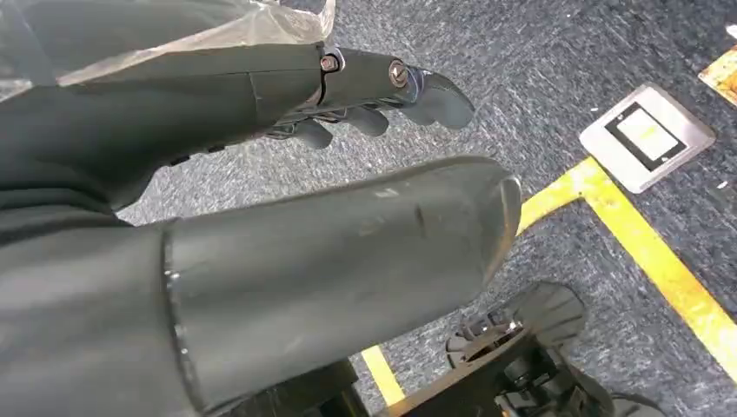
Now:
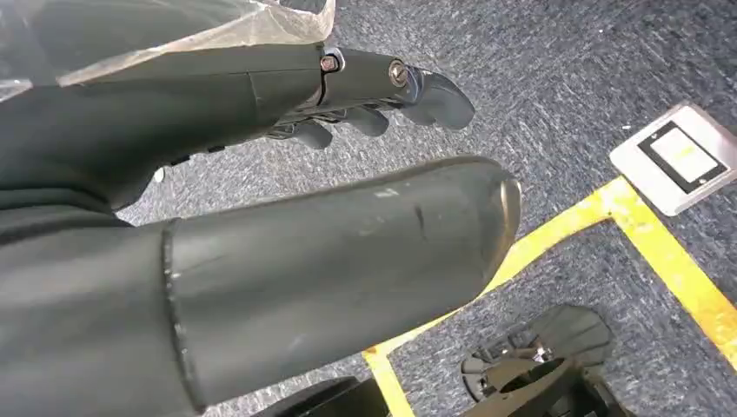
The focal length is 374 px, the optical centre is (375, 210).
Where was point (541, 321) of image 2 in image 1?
[518, 299]
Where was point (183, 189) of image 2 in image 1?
[168, 186]
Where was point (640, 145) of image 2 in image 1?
[607, 126]
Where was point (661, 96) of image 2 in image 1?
[626, 78]
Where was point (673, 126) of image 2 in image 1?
[638, 107]
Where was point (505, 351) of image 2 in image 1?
[485, 328]
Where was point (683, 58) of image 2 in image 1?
[645, 41]
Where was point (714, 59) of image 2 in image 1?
[674, 41]
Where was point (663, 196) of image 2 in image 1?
[629, 175]
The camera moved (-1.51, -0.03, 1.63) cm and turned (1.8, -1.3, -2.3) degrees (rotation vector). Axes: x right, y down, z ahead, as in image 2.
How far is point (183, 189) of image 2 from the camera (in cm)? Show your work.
Match in image 1: (168, 186)
Lens distortion: small
With the camera's turn undone = (168, 186) rotated by (-1.8, 1.3, 2.3) degrees = (180, 190)
Disparity in x = 180 − 183 = -3 px, too small to triangulate
Estimated depth ≈ 97.4 cm
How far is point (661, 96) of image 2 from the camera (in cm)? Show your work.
Match in image 1: (626, 78)
Lens distortion: small
With the camera's turn undone = (626, 78) rotated by (-1.8, 1.3, 2.3) degrees = (641, 99)
Disparity in x = 641 − 661 = -20 px
Pixels from centre = 641 − 375 = 266 px
Depth = (focal length × move right − pixels from centre × move ahead) / disparity = (374 × (-1.51) − 266 × 1.63) / (-20) = (-564.74 − 433.58) / (-20) = -998.32 / (-20) = 49.9 cm
